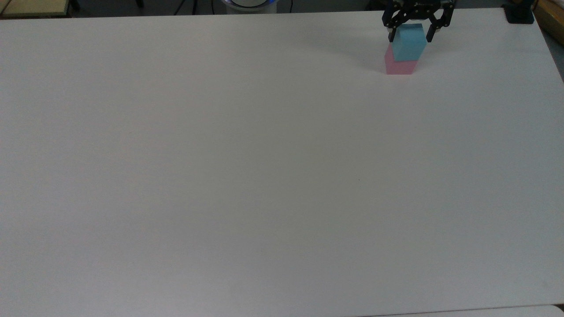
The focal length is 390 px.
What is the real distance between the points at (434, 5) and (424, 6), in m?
0.02
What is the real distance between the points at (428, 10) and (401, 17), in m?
0.06
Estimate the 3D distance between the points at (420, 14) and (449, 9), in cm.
6.3
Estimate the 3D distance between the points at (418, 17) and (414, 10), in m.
0.03
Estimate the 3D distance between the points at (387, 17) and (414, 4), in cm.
6.1
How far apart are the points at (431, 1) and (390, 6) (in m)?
0.09
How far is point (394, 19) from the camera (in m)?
0.91
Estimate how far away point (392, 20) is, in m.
0.91
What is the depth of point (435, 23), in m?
0.90
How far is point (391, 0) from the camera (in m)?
0.87
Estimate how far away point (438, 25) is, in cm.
90.8
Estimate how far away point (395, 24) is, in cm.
90.2
